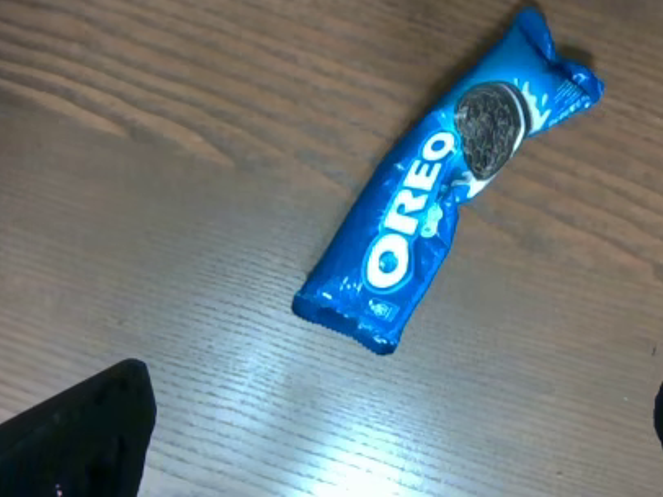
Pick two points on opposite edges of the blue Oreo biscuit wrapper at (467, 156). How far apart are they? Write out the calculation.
Real size ≈ 18.6 cm
Opposite edges: (330, 326), (555, 50)
Size in pixels = √((555 - 330)² + (326 - 50)²) = 356 px
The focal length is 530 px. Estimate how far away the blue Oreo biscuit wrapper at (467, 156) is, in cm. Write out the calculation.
Distance = focal length · real size / size in pixels = 530 · 18.6 / 356 = 27.7 cm
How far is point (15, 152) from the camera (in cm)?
29.0
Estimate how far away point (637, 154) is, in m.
0.296
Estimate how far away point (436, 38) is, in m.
0.290
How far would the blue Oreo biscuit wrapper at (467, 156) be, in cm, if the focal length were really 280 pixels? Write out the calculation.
Distance = focal length · real size / size in pixels = 280 · 18.6 / 356 = 14.6 cm
